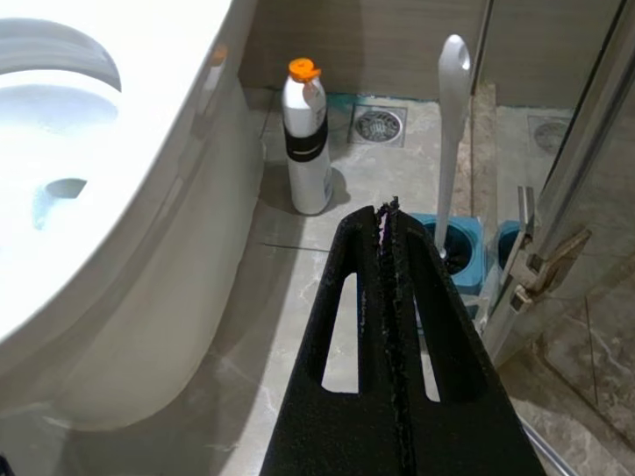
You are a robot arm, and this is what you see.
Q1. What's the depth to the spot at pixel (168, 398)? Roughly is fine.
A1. About 75 cm

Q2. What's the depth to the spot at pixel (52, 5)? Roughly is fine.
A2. About 58 cm

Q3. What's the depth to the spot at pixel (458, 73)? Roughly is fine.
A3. About 46 cm

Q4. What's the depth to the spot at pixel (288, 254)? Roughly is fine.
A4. About 89 cm

